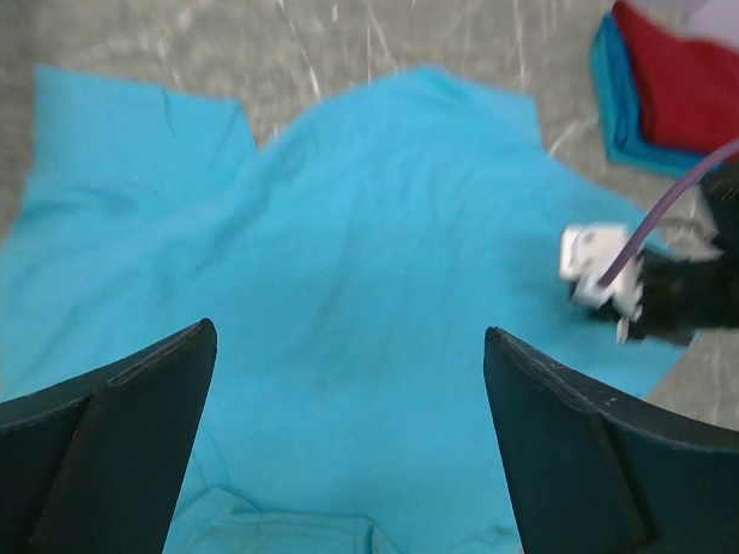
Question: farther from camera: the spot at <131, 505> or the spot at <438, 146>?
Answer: spot at <438, 146>

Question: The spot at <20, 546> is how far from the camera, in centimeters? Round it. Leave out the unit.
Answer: 7

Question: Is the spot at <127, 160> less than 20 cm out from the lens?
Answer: no

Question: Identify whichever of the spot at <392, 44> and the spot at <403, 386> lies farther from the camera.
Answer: spot at <392, 44>

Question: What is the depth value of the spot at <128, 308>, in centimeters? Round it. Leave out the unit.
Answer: 35

